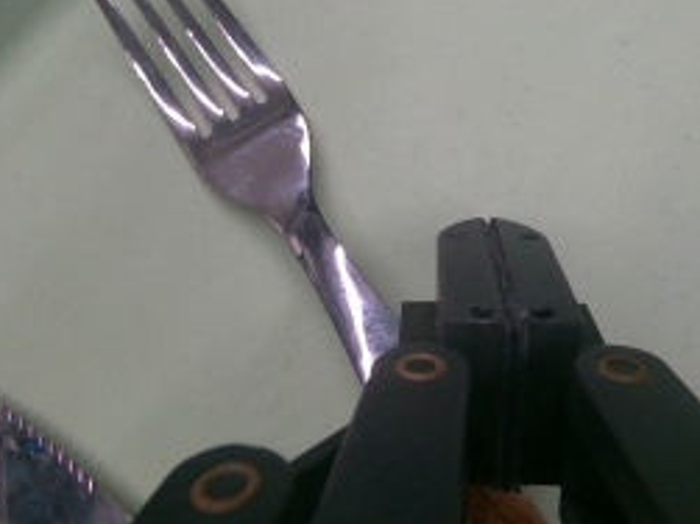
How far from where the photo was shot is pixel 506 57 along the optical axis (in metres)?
0.123

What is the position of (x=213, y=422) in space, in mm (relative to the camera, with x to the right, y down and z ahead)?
(-25, 29, 116)

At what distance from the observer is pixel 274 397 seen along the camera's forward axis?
0.115m

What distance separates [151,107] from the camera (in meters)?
0.130

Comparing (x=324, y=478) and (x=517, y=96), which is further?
(x=517, y=96)

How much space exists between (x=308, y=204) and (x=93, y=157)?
0.150 feet

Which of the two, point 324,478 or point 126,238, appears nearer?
point 324,478

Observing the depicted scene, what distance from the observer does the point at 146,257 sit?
124 mm

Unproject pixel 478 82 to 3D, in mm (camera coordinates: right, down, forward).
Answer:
(27, -38, 123)

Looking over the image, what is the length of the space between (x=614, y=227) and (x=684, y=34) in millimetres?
46

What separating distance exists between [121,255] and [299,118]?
0.145 feet

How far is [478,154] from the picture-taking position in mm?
119

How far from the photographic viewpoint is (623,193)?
0.114 meters

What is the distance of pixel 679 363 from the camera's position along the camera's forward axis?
10.6cm

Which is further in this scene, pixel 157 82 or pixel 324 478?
pixel 157 82

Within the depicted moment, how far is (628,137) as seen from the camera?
0.116 meters

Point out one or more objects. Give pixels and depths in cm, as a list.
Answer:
- fork [238, 154]: 12.5 cm

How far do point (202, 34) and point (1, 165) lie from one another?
4.9 cm
